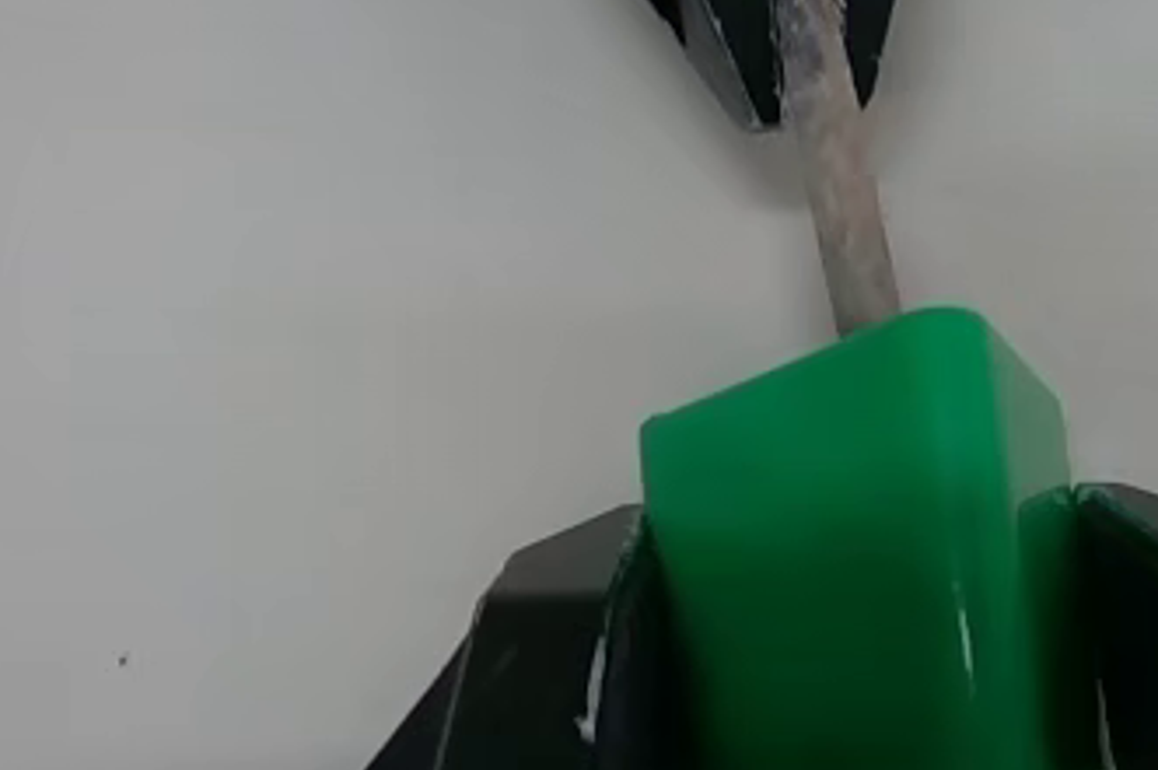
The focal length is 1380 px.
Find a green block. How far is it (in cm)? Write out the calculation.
Location: (862, 561)
Edge pixels: (670, 593), (1071, 556)
Apparent size = √((1071 - 670)² + (593 - 556)²) = 403 px
Real size ≈ 2.5 cm
Distance from the camera = focal length · real size / apparent size = 1380 · 2.5 / 403 = 8.6 cm
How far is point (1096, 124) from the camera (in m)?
0.102
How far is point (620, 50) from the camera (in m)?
0.110
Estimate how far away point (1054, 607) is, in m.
0.081
